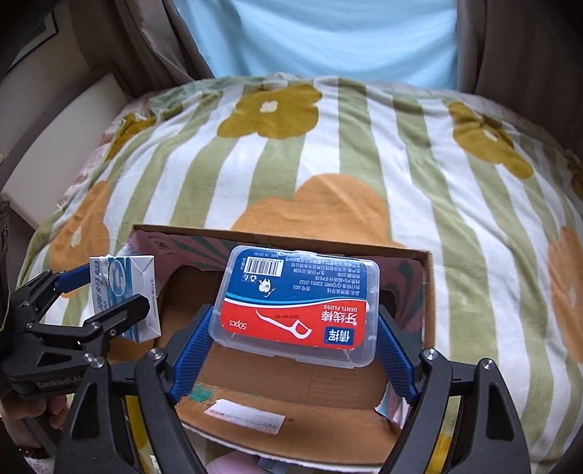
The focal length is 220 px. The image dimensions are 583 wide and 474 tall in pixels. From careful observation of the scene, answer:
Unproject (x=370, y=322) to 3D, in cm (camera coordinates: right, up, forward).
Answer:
(3.5, -3.2, 9.0)

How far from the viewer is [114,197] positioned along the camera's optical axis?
0.36m

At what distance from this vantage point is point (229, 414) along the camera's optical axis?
0.489ft

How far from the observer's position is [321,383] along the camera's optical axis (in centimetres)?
20.8

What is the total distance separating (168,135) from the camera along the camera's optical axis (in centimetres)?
45.3

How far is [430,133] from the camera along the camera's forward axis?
1.229ft

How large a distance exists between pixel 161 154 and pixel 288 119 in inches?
11.39

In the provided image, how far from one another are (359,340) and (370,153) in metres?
0.35

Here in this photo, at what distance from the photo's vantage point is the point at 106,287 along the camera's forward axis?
136mm

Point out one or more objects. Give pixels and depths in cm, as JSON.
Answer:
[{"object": "floss case", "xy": [297, 304], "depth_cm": 9.6}]

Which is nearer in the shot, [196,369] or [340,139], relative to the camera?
[196,369]

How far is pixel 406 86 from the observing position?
1.656 ft

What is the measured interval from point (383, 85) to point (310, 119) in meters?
0.34

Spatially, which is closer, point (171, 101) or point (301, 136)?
point (301, 136)

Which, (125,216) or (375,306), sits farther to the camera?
(125,216)

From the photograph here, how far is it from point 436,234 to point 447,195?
0.11m

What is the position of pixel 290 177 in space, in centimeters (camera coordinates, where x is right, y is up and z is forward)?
(-0.1, 11.2, 33.5)

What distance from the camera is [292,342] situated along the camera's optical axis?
88mm
